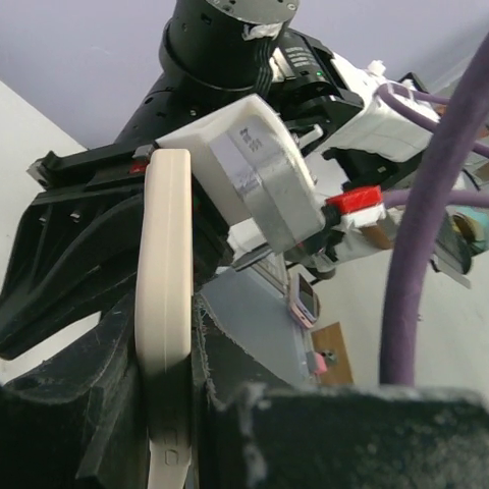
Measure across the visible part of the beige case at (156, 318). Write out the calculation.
Physical span ≈ 1.3 cm
Edges: (134, 318), (190, 319)
Span in pixels = √((190 − 134)² + (319 − 318)²) = 56 px
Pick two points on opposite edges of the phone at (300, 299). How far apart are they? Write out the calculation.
Physical span ≈ 11.7 cm
Edges: (290, 281), (314, 322)
Span in pixels = √((314 − 290)² + (322 − 281)²) = 48 px
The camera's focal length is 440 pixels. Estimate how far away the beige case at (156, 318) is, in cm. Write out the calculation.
Distance from the camera = focal length × physical span ÷ span in pixels = 440 × 1.3 ÷ 56 = 10.2 cm
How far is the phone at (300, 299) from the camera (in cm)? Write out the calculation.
Distance from the camera = focal length × physical span ÷ span in pixels = 440 × 11.7 ÷ 48 = 107.2 cm
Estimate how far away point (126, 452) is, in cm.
8.6
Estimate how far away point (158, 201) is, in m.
0.115
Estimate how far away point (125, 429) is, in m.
0.085
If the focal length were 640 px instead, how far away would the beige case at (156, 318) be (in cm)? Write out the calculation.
Distance from the camera = focal length × physical span ÷ span in pixels = 640 × 1.3 ÷ 56 = 14.9 cm
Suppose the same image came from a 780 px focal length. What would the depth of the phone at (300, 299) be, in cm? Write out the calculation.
Distance from the camera = focal length × physical span ÷ span in pixels = 780 × 11.7 ÷ 48 = 190.1 cm
